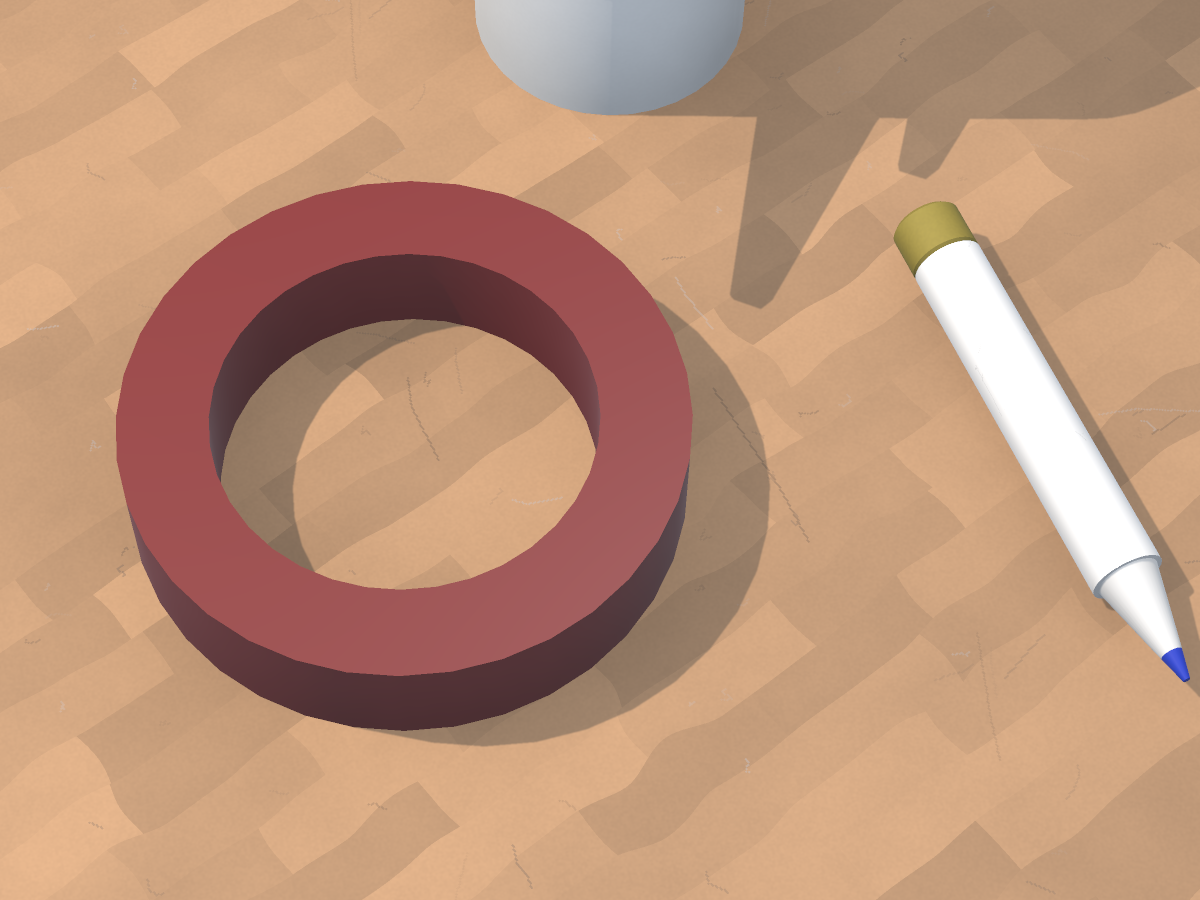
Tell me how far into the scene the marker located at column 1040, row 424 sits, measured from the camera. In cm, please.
about 57.0 cm

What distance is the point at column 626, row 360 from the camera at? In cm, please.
about 56.5 cm

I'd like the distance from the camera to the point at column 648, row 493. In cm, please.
about 55.0 cm

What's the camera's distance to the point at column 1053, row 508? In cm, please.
about 56.7 cm

